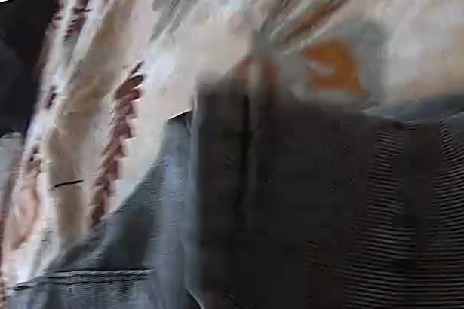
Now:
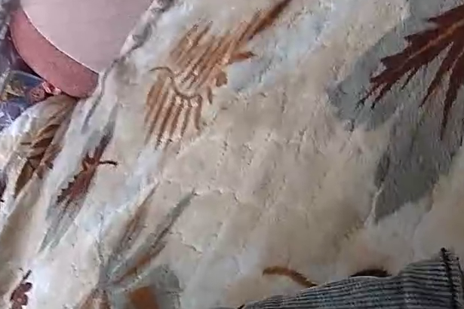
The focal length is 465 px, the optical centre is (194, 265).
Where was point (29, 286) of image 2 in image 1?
[141, 78]
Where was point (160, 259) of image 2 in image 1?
[346, 11]
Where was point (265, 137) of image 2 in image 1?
out of view
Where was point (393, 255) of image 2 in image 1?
out of view
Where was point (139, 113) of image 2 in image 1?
out of view
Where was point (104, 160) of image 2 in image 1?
out of view
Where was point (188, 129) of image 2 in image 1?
out of view
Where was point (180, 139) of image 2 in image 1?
out of view
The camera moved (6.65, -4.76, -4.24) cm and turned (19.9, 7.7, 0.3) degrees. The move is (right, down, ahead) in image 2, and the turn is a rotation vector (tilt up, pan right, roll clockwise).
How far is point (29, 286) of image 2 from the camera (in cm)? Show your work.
Same point in image 1: (141, 78)
Lens distortion: too large to triangulate
Depth ≈ 46.0 cm
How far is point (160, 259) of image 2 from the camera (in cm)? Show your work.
Same point in image 1: (346, 11)
Lens distortion: too large to triangulate
Depth ≈ 27.8 cm
